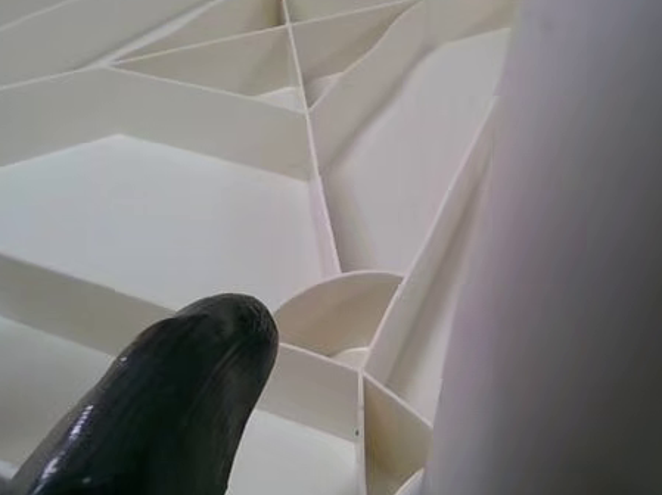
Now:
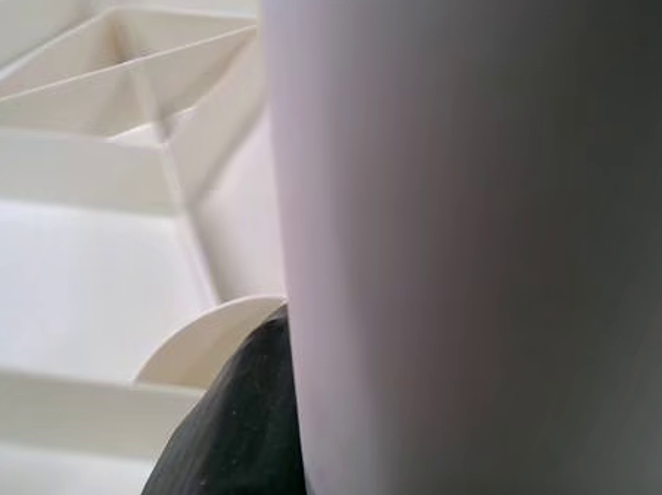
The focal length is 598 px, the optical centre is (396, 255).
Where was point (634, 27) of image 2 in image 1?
out of view
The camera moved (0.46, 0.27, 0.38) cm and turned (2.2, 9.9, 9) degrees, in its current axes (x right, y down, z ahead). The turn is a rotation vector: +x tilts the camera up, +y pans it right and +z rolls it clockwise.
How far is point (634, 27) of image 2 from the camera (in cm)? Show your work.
Same point in image 1: out of view, so can't triangulate
Depth ~ 4.1 cm
